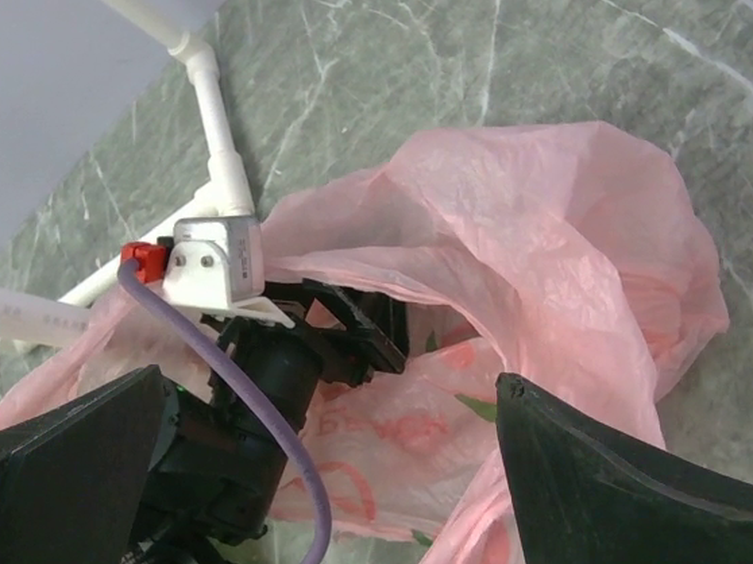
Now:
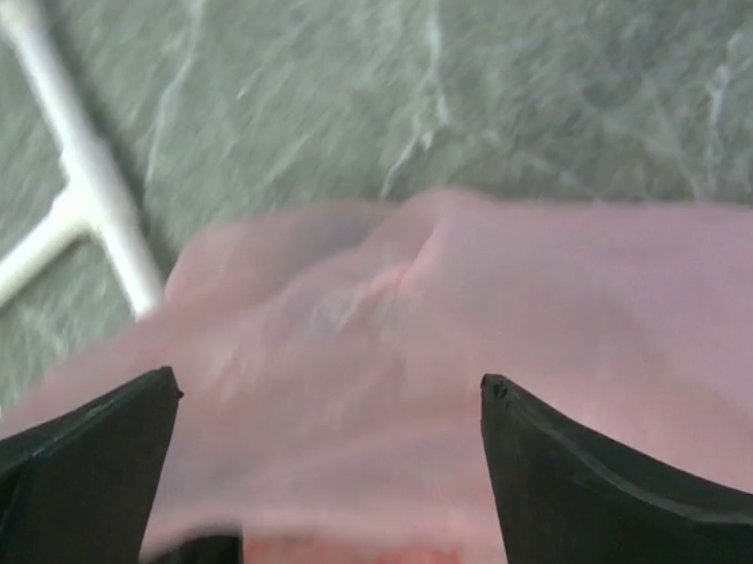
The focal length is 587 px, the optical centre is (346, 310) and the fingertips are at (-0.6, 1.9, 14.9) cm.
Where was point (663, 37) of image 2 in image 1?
[641, 109]
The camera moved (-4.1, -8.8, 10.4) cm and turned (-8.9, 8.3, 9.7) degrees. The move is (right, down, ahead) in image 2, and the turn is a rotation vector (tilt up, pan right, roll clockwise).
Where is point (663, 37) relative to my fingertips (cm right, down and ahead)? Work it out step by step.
Same point in image 1: (641, 109)
Lens distortion: small
Without the rotation = (641, 109) rotated by (8.9, -8.3, -9.7) degrees = (513, -26)
Shift in x = 513 - 663 = -150 px
Pixels from centre = 513 - 346 = 167 px
Depth = (focal length * move right - pixels from centre * move ahead) / shift = (587 * (-4.1) - 167 * 10.4) / (-150) = (-2406.7 - 1736.8) / (-150) = -4143.5 / (-150) = 27.6 cm
Right of the camera ≈ 15.0 cm
Down from the camera ≈ -13.1 cm
From the fingertips = (right, down, depth) - fingertips = (15.0, -13.1, 27.6) - (-0.6, 1.9, 14.9) = (15.6, -15.0, 12.7) cm
Would the fingertips close on that exact spot? no
